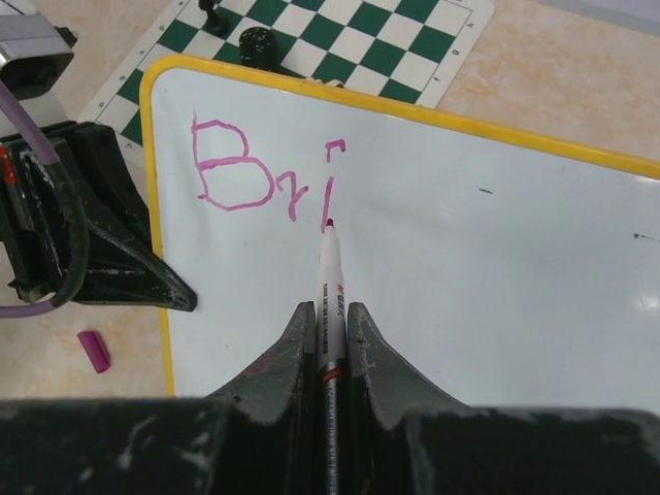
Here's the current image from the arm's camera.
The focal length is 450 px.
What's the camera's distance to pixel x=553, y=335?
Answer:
21.0 cm
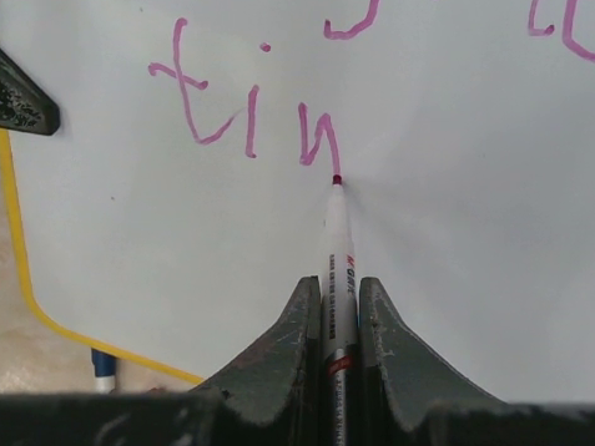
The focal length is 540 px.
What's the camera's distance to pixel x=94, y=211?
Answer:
24.2 cm
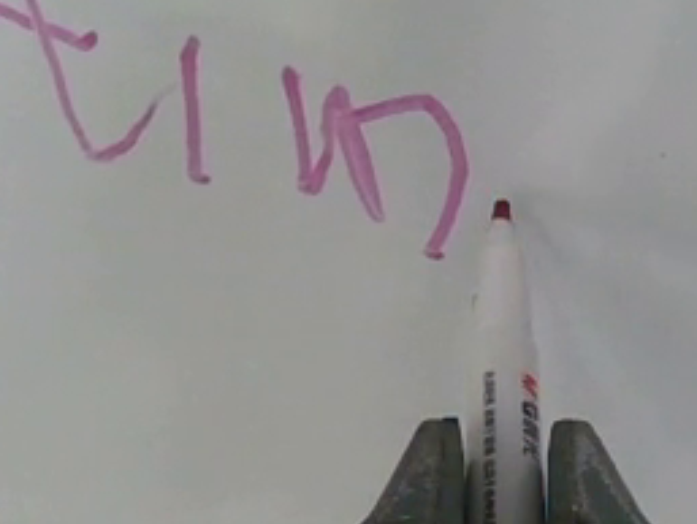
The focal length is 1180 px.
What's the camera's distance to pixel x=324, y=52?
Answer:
19.5 cm
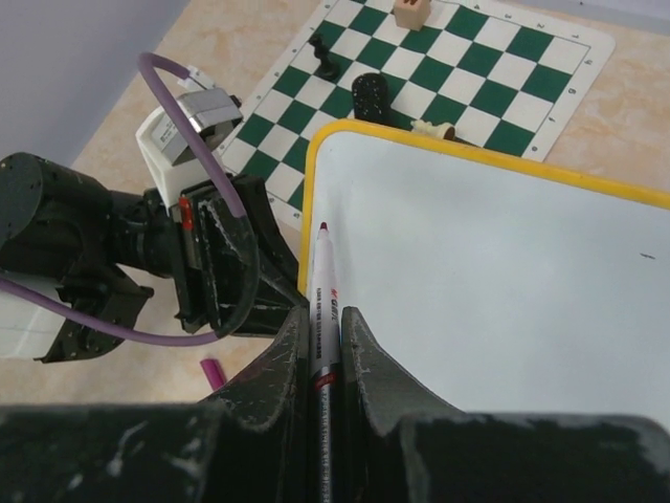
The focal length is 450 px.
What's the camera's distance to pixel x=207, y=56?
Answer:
59.9 cm
